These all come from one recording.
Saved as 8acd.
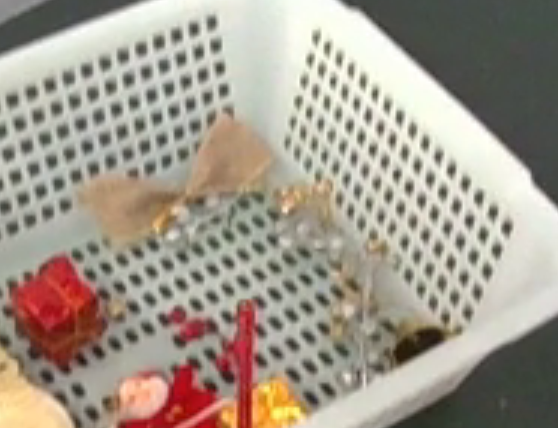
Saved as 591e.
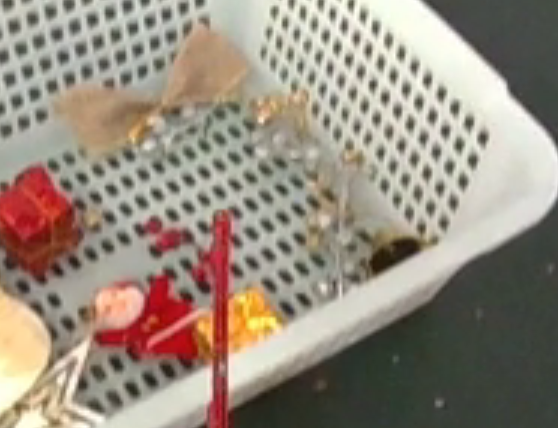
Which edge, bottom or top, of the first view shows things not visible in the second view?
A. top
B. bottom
A.
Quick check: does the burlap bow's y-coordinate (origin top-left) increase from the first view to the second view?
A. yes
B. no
B.
